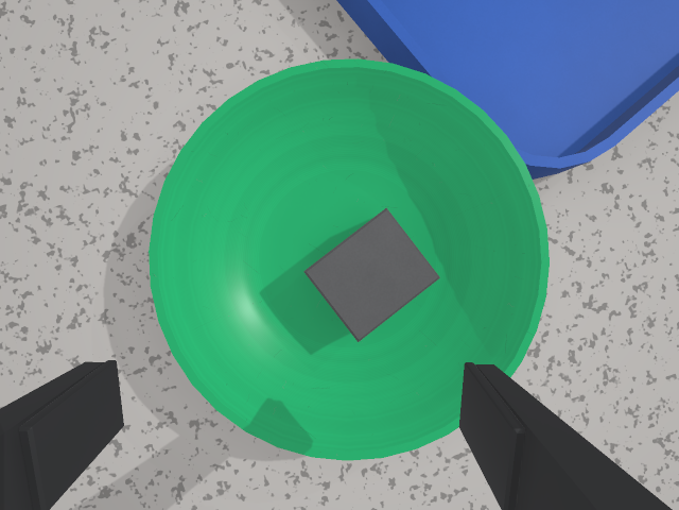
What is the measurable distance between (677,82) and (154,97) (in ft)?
0.715

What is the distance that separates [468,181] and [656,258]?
3.90 inches

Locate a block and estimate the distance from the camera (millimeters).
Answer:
(371, 274), 130 millimeters

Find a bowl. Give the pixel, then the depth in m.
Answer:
(303,201), 0.151 m

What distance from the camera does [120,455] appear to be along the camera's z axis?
0.150 m

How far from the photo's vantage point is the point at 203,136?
12.3 cm

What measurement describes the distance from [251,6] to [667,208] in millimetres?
209

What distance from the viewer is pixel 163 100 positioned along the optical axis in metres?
0.154

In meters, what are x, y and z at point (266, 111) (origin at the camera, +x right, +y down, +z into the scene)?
(-0.027, -0.054, 0.131)

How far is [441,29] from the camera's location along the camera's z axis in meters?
0.156

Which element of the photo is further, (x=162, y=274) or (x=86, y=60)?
(x=86, y=60)

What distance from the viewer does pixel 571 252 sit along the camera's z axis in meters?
0.159

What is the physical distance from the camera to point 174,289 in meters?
0.126

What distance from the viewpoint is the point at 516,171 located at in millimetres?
127

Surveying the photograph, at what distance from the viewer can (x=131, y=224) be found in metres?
0.153

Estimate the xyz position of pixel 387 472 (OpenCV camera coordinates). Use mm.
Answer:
(21, 95, 154)

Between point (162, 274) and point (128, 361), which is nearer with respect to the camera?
point (162, 274)

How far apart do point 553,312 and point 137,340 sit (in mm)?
183
